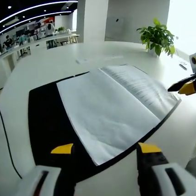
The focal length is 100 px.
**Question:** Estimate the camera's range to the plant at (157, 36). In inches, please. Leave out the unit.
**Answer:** 23.2

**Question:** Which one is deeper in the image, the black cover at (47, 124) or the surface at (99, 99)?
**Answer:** surface at (99, 99)

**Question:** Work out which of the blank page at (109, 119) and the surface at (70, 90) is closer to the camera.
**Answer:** blank page at (109, 119)

